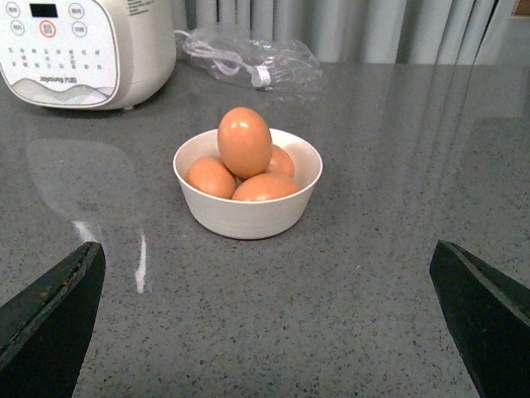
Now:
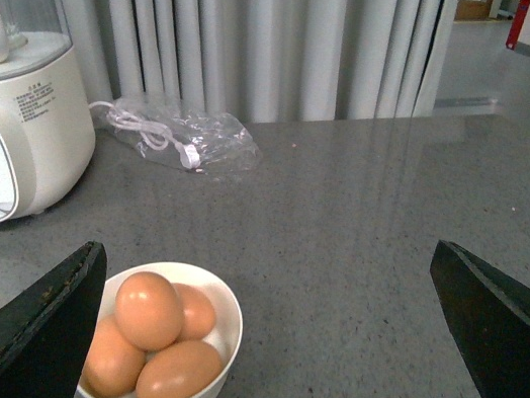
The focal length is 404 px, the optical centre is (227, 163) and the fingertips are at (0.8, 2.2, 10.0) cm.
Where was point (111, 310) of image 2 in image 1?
[210, 151]
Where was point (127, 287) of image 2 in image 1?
[230, 118]
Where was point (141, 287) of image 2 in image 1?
[242, 117]
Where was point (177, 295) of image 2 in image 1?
[269, 134]
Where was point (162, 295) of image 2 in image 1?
[259, 128]
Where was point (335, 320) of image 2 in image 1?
[398, 190]
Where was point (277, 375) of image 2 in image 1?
[346, 218]
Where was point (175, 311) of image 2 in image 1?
[267, 146]
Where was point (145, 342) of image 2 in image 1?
[239, 168]
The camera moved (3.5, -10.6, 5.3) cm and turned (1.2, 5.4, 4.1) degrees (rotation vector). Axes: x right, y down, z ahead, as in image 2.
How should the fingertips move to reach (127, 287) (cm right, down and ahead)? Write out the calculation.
Match in image 1: (230, 118)
Lens distortion: small
With the camera's turn undone = (230, 118) rotated by (-1.2, -5.4, -4.1) degrees = (189, 128)
Parallax in y = 128 - 287 = -159 px
Pixels from centre = 128 - 163 = -35 px
Depth = (focal length × move down - pixels from centre × move ahead) / parallax = (404 × (-10.6) - (-35) × 5.3) / (-159) = (-4282.4 - (-185.5)) / (-159) = -4096.9 / (-159) = 25.8 cm
Right of the camera = (x - centre x) × depth / focal length = (127 - 227) × 25.8 / 404 = -6.4 cm
Down from the camera = (y - centre y) × depth / focal length = (287 - 163) × 25.8 / 404 = 7.9 cm
From the fingertips = (right, down, depth) - fingertips = (-6.4, 7.9, 25.8) - (0.8, 2.2, 10.0) = (-7.2, 5.7, 15.8) cm
Between the fingers? no
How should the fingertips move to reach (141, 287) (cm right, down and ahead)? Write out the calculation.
Match in image 1: (242, 117)
Lens distortion: small
With the camera's turn undone = (242, 117) rotated by (-1.2, -5.4, -4.1) degrees = (201, 126)
Parallax in y = 126 - 287 = -161 px
Pixels from centre = 126 - 163 = -37 px
Depth = (focal length × move down - pixels from centre × move ahead) / parallax = (404 × (-10.6) - (-37) × 5.3) / (-161) = (-4282.4 - (-196.1)) / (-161) = -4086.3 / (-161) = 25.4 cm
Right of the camera = (x - centre x) × depth / focal length = (141 - 227) × 25.4 / 404 = -5.4 cm
Down from the camera = (y - centre y) × depth / focal length = (287 - 163) × 25.4 / 404 = 7.8 cm
From the fingertips = (right, down, depth) - fingertips = (-5.4, 7.8, 25.4) - (0.8, 2.2, 10.0) = (-6.2, 5.6, 15.4) cm
Between the fingers? no
